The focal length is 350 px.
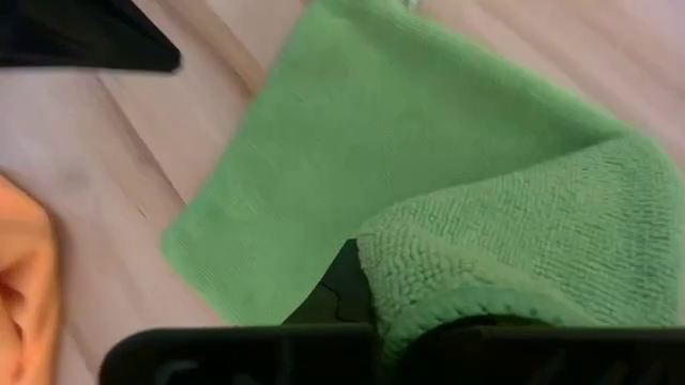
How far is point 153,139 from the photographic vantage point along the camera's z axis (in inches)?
8.92

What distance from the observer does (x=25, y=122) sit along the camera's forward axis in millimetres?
268

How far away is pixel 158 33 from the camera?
0.538ft

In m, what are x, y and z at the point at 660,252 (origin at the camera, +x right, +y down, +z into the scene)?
(0.117, 0.021, 0.124)

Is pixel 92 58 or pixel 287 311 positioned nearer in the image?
pixel 92 58

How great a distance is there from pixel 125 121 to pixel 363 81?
16.7cm

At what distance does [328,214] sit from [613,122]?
0.136 metres

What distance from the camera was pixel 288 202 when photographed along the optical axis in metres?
0.194

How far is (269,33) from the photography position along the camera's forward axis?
202 mm

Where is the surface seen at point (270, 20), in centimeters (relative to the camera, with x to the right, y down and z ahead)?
(-3.9, -10.1, 20.2)

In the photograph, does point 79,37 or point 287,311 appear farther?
point 287,311

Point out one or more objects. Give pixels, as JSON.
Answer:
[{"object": "soft lime-green microfiber towel", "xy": [450, 203]}]

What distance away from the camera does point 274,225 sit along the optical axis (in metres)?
0.197

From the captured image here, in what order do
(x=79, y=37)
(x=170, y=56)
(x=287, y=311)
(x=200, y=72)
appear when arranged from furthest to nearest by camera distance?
1. (x=200, y=72)
2. (x=287, y=311)
3. (x=170, y=56)
4. (x=79, y=37)

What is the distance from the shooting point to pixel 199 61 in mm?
217

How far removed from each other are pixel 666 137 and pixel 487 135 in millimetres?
69

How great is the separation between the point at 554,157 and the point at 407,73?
7.9cm

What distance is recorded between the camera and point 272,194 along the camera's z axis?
19.7cm
